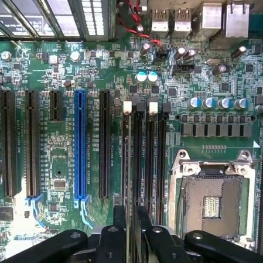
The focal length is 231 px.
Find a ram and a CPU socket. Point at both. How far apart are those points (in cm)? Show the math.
Ram: pixel (128, 176), depth ≈ 19.5 cm
CPU socket: pixel (210, 205), depth ≈ 20.4 cm
Offset across the image ≈ 7.9 cm
Depth offset = 20.4 - 19.5 = 0.9 cm
Total distance = √(offset across the image² + depth offset²) = √(7.9² + 0.9²) = 8.0 cm
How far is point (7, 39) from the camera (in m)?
0.192
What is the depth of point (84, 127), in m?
0.192
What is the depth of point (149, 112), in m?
0.183
